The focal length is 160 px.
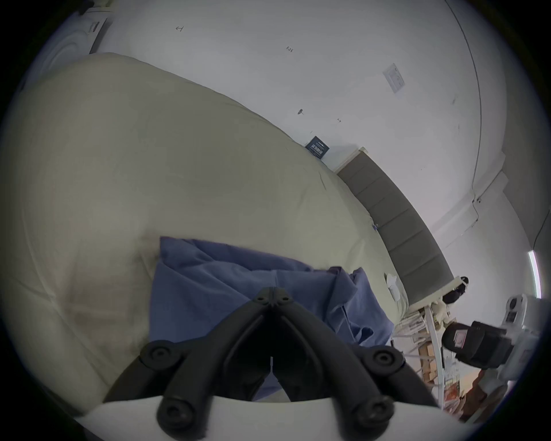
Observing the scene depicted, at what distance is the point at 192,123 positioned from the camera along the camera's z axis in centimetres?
32.0

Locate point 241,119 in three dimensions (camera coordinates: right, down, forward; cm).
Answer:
(-13.9, -41.4, 57.1)

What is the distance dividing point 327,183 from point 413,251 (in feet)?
2.000

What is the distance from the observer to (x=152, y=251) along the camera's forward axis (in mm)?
139

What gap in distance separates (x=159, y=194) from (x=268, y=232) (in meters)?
0.180

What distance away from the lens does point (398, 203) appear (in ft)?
2.635

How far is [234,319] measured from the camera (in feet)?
0.226

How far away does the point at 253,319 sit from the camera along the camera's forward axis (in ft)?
0.234

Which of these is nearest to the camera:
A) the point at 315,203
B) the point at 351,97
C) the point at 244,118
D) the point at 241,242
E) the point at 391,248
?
the point at 241,242

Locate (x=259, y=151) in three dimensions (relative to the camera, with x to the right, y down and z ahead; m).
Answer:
(-0.050, -0.211, 0.463)

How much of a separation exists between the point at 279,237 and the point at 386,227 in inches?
33.23

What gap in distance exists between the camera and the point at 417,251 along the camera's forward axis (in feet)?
2.109

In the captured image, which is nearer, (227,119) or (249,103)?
(227,119)

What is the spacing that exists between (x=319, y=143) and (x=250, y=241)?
3.859 ft

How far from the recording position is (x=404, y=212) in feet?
2.504

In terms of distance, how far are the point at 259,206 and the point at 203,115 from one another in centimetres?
34.8

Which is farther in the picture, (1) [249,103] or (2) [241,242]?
(1) [249,103]

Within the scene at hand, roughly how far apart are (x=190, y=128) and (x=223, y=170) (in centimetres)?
15.1

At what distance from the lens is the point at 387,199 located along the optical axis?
87.0cm

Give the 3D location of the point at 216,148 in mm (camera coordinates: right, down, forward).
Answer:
(-132, -161, 322)

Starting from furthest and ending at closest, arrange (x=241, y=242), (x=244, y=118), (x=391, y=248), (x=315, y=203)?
(x=391, y=248), (x=244, y=118), (x=315, y=203), (x=241, y=242)

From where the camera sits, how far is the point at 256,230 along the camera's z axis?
26.0 centimetres

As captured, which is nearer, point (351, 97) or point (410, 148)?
point (351, 97)
